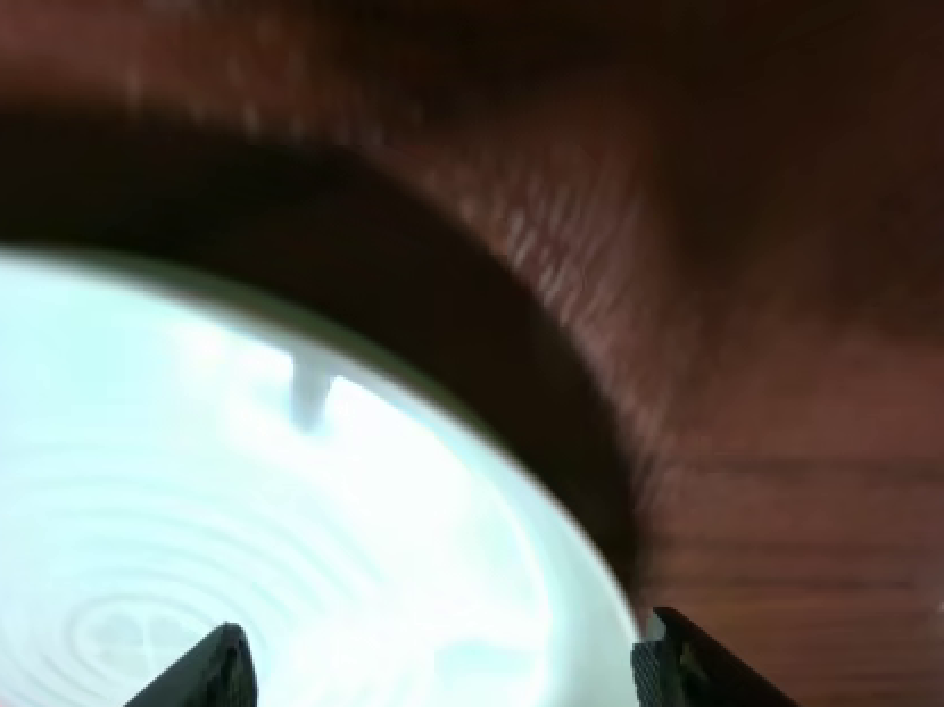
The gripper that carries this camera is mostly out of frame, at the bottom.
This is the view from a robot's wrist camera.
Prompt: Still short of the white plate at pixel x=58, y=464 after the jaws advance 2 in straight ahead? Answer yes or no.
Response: No.

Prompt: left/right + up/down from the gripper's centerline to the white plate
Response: 2.4 in to the left, 0.5 in up.

